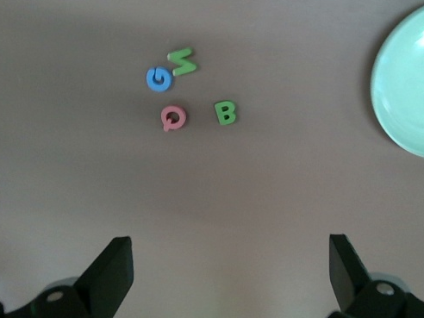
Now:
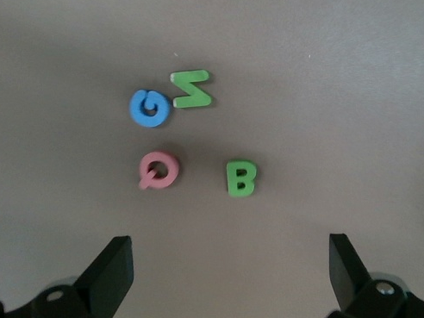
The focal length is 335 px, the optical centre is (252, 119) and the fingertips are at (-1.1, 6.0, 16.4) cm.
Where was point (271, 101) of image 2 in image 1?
[235, 59]
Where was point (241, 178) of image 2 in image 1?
[226, 112]
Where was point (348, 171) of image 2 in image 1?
[294, 94]
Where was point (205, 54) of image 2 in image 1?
[186, 37]
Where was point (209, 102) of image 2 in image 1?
[195, 68]
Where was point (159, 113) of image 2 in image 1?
[165, 81]
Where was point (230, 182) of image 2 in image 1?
[219, 116]
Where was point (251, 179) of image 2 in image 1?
[232, 112]
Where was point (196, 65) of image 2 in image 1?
[182, 45]
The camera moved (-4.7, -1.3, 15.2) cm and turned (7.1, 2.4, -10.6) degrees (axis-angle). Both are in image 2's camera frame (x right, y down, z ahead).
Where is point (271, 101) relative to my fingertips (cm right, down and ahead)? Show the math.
Match in image 1: (235, 59)
Lens distortion: small
Without the rotation = (235, 59) rotated by (-7.1, -2.4, 10.6) degrees = (229, 97)
Shift in x = 229 - 271 = -42 px
Pixels from centre = 229 - 252 = -23 px
Depth = (focal length * move right - pixels from centre * move ahead) / shift = (335 * (-4.7) - (-23) * 15.2) / (-42) = (-1574.5 - (-349.6)) / (-42) = -1224.9 / (-42) = 29.2 cm
Right of the camera = (x - centre x) * depth / focal length = (271 - 252) * 29.2 / 335 = 1.7 cm
Down from the camera = (y - centre y) * depth / focal length = (101 - 119) * 29.2 / 335 = -1.6 cm
Offset = (right, down, depth) - fingertips = (1.7, -1.6, 29.2) - (-1.1, 6.0, 16.4) = (2.8, -7.6, 12.8) cm
Between the fingers? no
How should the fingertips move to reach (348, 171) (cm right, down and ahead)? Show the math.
Match in image 1: (294, 94)
Lens distortion: small
Without the rotation = (294, 94) rotated by (-7.1, -2.4, 10.6) degrees = (280, 142)
Shift in x = 280 - 348 = -68 px
Pixels from centre = 280 - 252 = 28 px
Depth = (focal length * move right - pixels from centre * move ahead) / shift = (335 * (-4.7) - 28 * 15.2) / (-68) = (-1574.5 - 425.6) / (-68) = -2000.1 / (-68) = 29.4 cm
Right of the camera = (x - centre x) * depth / focal length = (348 - 252) * 29.4 / 335 = 8.4 cm
Down from the camera = (y - centre y) * depth / focal length = (171 - 119) * 29.4 / 335 = 4.6 cm
Offset = (right, down, depth) - fingertips = (8.4, 4.6, 29.4) - (-1.1, 6.0, 16.4) = (9.5, -1.4, 13.0) cm
Between the fingers? no
